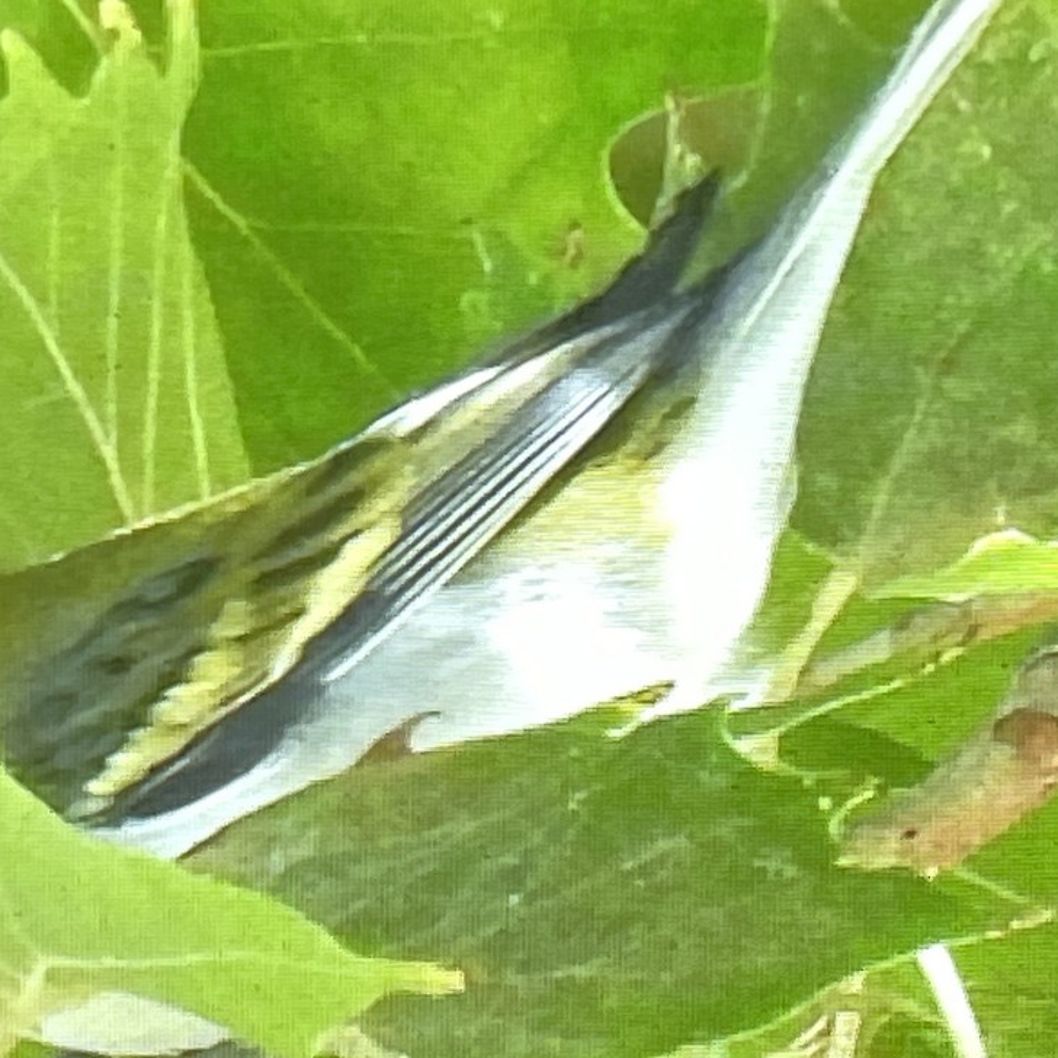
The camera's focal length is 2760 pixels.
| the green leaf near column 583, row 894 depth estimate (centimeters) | 19 |
